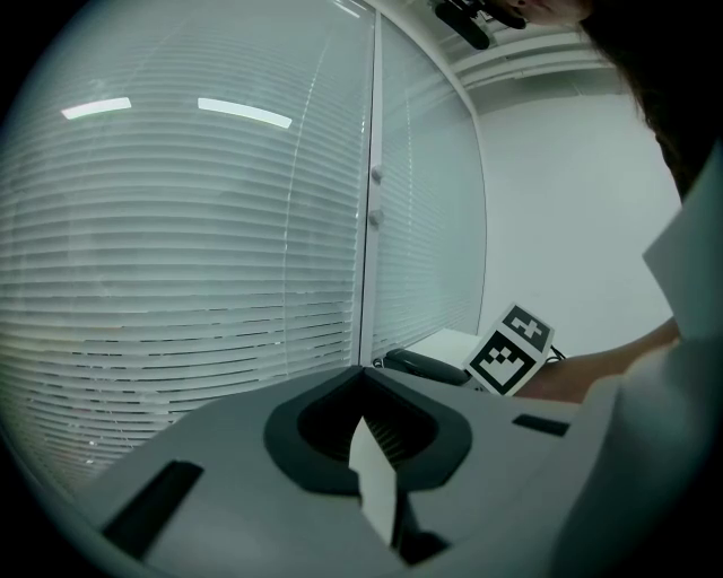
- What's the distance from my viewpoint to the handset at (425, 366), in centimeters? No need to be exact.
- around 27 centimeters
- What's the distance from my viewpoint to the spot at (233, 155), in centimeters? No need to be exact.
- around 18 centimeters
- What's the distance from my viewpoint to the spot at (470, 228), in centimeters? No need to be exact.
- around 75 centimeters
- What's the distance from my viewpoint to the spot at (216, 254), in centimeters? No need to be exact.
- around 20 centimeters
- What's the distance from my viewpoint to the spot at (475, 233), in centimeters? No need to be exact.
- around 80 centimeters
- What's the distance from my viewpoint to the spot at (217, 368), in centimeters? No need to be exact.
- around 21 centimeters
